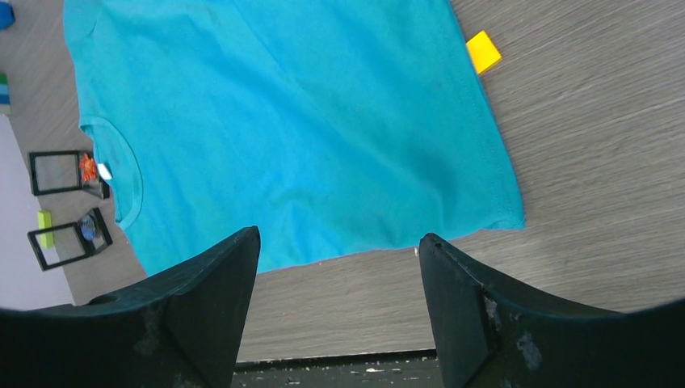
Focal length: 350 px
Do I correct left or right to get aligned with the small yellow block at (484, 52)?
right

How far must the arm move sideways so the gripper is aligned with the clothing at (288, 117)? Answer in centimetres. Leave out the unit. Count right as positive.
-5.5

What's the approach-axis offset to the clothing at (288, 117) from the fingertips? Answer in centimetres. Leave out the unit.
20.7

What distance along the pointing axis separates the jaws from the small yellow block at (484, 52)? Answer in centimetres. Leave out the unit.
16.3

